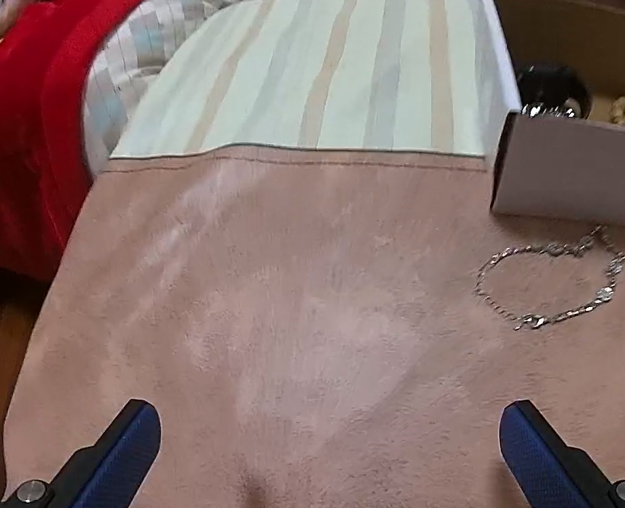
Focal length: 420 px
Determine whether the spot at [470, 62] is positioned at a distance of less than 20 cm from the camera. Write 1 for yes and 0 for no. 0
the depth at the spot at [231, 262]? about 21.1 cm
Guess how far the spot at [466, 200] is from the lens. about 20.2 cm
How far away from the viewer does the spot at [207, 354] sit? about 18.9 cm
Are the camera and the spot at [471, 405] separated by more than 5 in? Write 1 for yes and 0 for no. 1
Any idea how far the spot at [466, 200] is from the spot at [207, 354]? about 14.9 cm
